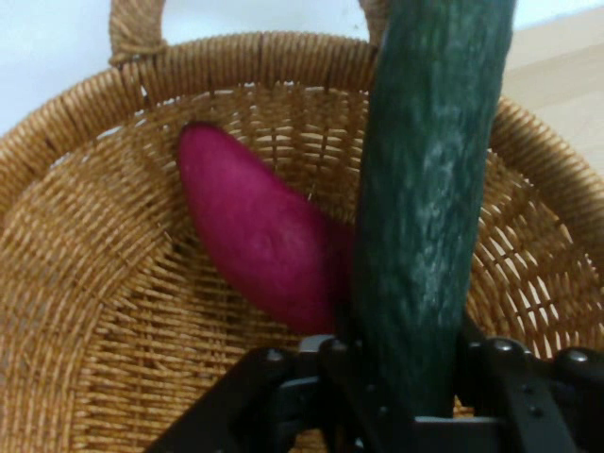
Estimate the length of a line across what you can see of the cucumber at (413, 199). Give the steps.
Actual size ≈ 3.1 cm
Opposite edges: (359, 191), (480, 210)
Size in the image = sqrt((480 - 359)^2 + (210 - 191)^2) = 122 px
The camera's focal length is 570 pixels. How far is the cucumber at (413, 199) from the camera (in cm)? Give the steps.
Distance = focal length * actual size / size in the image = 570 * 3.1 / 122 = 14.5 cm
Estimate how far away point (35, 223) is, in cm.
22.7
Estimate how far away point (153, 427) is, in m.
0.241
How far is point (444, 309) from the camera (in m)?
0.145
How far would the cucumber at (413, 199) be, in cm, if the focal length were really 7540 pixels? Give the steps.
Distance = focal length * actual size / size in the image = 7540 * 3.1 / 122 = 191.6 cm
